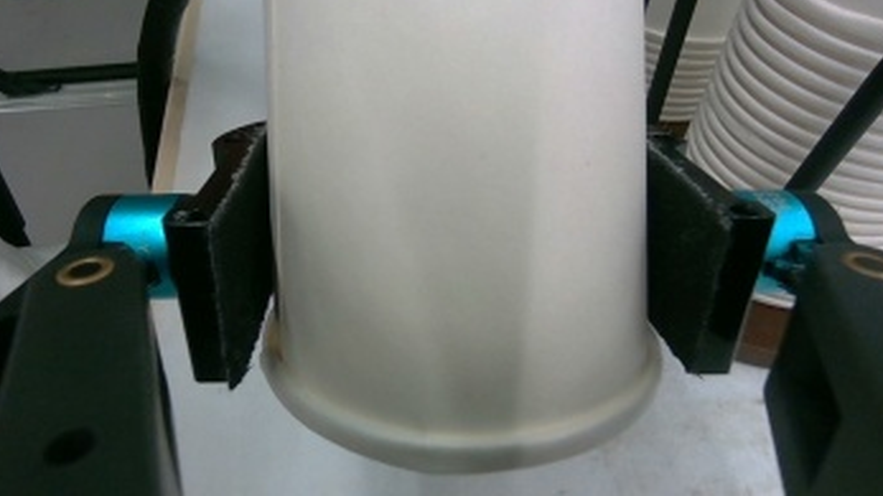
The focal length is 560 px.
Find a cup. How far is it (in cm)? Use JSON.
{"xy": [459, 115], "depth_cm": 7.5}
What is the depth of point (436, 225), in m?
0.077
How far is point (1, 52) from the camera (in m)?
1.469
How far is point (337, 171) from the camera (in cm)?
8.0
